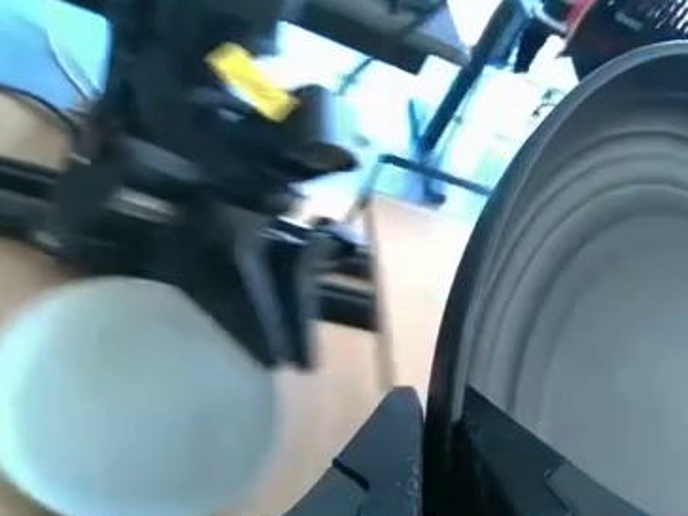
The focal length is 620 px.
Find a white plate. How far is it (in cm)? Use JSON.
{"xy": [125, 422], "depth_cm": 42.7}
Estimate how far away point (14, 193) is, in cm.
50.4
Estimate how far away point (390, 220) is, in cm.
45.6
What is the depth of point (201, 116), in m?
0.322
